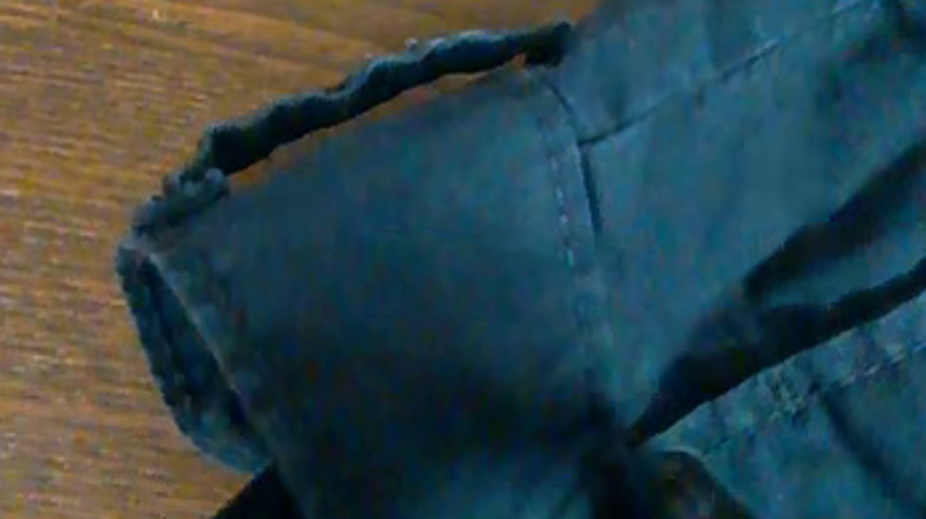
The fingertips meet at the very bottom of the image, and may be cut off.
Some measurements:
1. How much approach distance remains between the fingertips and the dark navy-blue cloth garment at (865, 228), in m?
0.023
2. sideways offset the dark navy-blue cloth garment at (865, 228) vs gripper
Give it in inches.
right: 1.9
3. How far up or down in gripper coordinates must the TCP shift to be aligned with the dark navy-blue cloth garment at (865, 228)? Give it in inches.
up: 0.8
